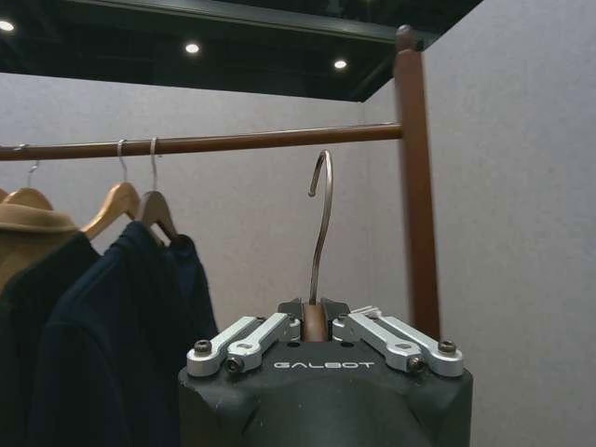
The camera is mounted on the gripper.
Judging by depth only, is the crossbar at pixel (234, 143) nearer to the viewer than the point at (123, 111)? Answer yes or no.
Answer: Yes
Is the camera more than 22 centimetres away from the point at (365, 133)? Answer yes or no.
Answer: Yes
